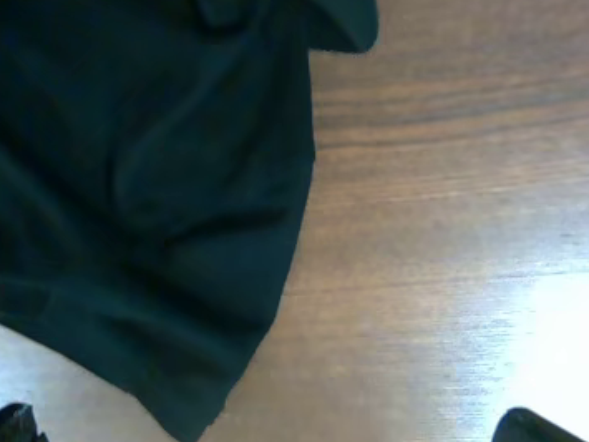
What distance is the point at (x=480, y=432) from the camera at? ~296 millimeters.
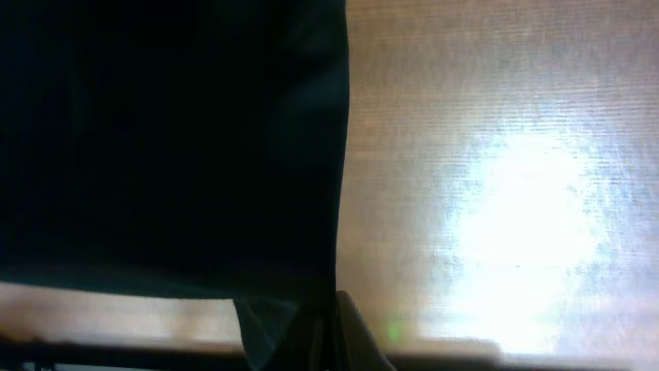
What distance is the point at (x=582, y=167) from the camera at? ~193 millimeters.
